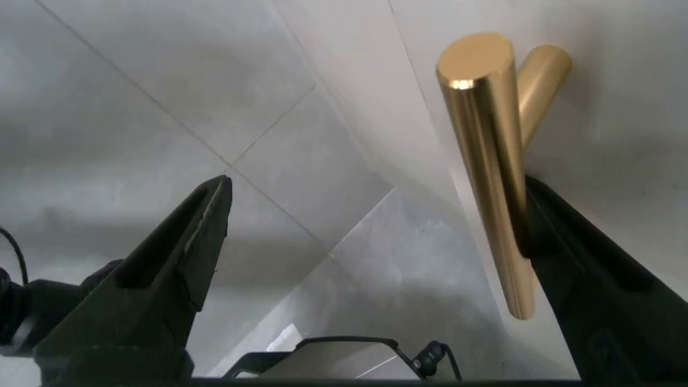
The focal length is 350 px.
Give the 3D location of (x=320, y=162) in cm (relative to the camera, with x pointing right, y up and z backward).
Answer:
(-4.1, 5.5, -67.7)

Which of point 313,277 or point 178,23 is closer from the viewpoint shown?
point 178,23

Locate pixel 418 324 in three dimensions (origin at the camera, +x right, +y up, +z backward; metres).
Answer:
(0.155, -0.269, -0.715)

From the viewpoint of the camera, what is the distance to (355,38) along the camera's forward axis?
0.361 meters

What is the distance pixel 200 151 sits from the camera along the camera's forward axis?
1.795 feet

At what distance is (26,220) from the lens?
496 mm

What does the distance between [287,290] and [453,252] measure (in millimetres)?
405

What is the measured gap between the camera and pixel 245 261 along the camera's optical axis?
74.0 centimetres

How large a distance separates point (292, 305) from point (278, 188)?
13.67 inches

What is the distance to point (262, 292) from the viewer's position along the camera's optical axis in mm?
828

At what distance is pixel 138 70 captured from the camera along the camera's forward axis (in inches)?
16.97

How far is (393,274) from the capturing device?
78.9cm

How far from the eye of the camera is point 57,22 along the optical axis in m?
0.381

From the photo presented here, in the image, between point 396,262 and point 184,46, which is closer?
point 184,46

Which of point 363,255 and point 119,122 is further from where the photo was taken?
point 363,255

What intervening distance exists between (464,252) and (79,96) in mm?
705

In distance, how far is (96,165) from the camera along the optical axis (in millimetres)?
492

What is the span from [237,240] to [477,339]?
495mm

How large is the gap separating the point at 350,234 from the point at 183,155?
440 mm

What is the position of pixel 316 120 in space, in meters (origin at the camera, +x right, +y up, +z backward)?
(-0.045, 0.124, -0.618)
